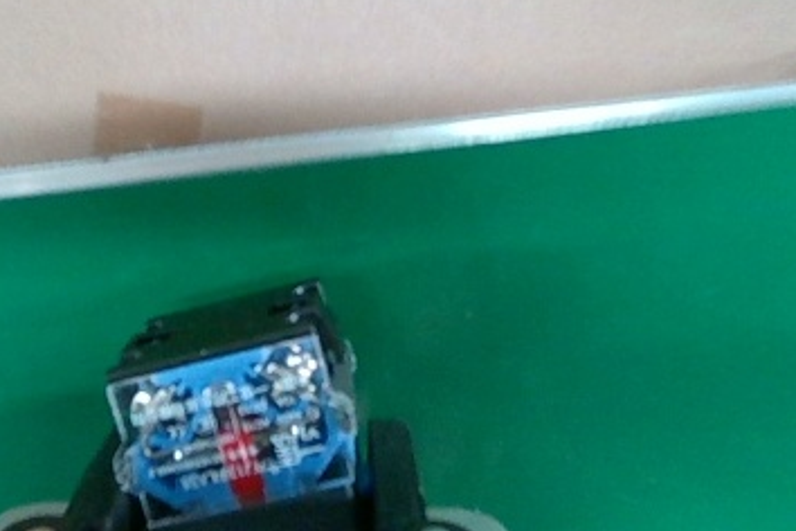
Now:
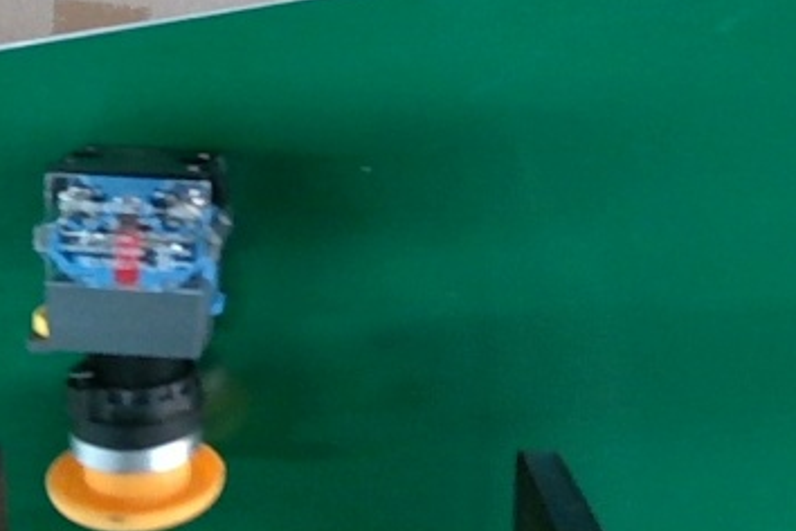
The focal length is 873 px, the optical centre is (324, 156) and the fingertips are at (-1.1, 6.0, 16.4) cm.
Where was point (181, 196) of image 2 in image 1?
[284, 364]
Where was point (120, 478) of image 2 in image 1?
out of view
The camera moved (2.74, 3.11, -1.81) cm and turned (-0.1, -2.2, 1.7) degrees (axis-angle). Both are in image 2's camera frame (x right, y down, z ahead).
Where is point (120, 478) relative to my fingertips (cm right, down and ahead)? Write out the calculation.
Match in image 1: out of view, so can't triangulate
Estimated depth ≈ 17.7 cm
Right of the camera = (x − centre x) × depth / focal length = (120 − 324) × 17.7 / 873 = -4.1 cm
Down from the camera = (y − centre y) × depth / focal length = (478 − 156) × 17.7 / 873 = 6.5 cm
From the fingertips = (right, down, depth) − fingertips = (-4.1, 6.5, 17.7) − (-1.1, 6.0, 16.4) = (-3.0, 0.5, 1.3) cm
Between the fingers? maybe
